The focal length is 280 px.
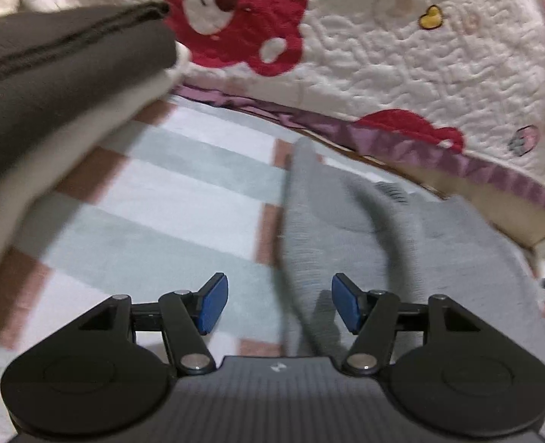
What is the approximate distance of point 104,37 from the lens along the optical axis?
0.457 feet

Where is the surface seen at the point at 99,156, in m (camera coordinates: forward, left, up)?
(0.208, 0.151, 0.055)

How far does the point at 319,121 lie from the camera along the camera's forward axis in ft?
1.40

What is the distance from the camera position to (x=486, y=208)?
0.50 m

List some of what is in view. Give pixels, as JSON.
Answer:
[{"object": "grey garment", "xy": [418, 252]}]

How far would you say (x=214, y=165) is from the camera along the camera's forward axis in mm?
259

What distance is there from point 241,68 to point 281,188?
228mm

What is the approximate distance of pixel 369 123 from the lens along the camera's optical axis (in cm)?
41.6

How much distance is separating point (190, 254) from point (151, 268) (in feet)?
0.10

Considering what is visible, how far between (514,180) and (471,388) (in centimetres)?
63.0

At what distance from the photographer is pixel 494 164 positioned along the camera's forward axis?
42.5 cm

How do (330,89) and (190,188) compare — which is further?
(330,89)

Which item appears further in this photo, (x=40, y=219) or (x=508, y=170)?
(x=508, y=170)

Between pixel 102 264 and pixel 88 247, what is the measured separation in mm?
16

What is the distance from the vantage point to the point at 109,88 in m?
0.16

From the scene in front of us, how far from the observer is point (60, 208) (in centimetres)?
16.1

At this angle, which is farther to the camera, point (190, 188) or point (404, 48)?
point (404, 48)

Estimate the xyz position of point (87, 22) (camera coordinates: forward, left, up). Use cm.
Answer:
(13.2, 13.6, 14.2)
